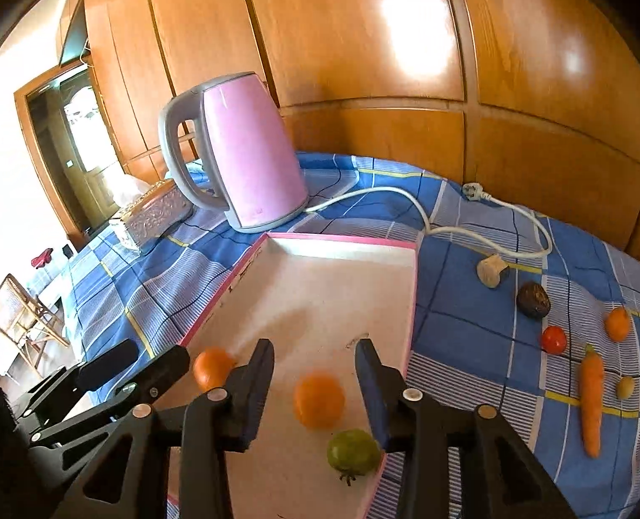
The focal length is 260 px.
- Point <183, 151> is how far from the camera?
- 73.5 cm
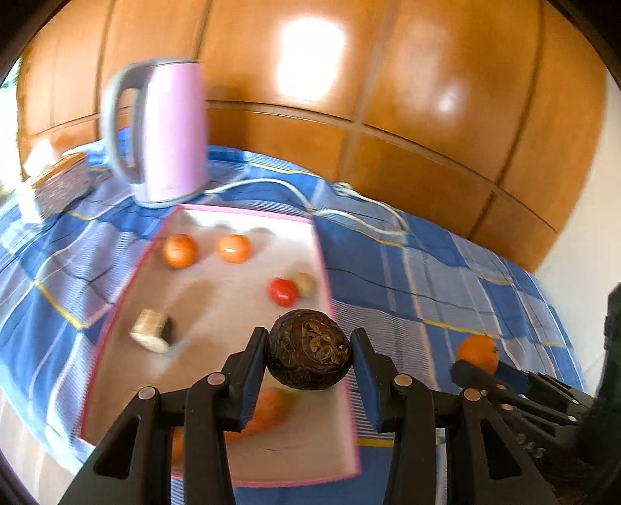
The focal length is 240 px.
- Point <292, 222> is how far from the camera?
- 31.9 cm
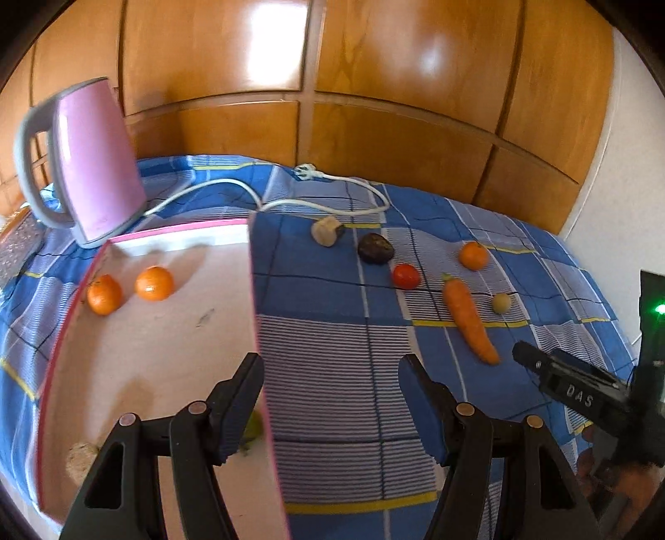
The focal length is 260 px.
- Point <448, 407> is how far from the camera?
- 7.4 cm
